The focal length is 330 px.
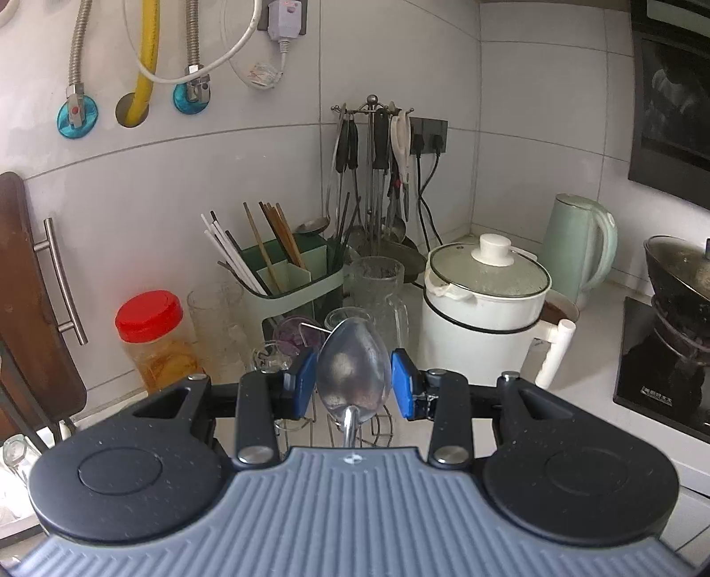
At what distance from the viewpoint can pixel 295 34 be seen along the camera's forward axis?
0.390 meters

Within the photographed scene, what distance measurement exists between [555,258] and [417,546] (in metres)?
0.738

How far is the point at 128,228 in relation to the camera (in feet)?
1.165

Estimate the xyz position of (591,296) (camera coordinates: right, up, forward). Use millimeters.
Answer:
(616, -44, 705)

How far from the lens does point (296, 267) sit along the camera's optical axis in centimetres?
47.6

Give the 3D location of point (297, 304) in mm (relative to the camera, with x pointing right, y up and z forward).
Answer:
(-77, -35, 449)

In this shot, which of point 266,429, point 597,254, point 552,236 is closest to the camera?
point 266,429

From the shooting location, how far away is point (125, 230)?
1.156 feet

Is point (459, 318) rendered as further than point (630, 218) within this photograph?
No

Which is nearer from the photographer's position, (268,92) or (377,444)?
(377,444)

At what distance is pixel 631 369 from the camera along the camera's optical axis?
43.6 centimetres

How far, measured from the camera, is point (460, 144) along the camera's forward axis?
34.13 inches

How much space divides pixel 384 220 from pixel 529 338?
325mm

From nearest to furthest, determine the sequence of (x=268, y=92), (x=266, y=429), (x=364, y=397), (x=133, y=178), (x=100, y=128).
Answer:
(x=266, y=429)
(x=364, y=397)
(x=100, y=128)
(x=133, y=178)
(x=268, y=92)

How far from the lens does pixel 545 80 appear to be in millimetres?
714

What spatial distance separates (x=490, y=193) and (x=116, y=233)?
3.270ft

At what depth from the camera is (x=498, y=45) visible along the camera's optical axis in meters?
0.759

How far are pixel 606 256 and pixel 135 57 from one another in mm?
844

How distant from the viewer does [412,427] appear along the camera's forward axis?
0.403m

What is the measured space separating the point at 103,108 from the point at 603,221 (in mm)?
840

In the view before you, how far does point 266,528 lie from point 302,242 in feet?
1.639

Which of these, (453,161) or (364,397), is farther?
(453,161)

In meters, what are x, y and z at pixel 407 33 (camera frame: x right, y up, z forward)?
(0.118, 0.544, 0.583)
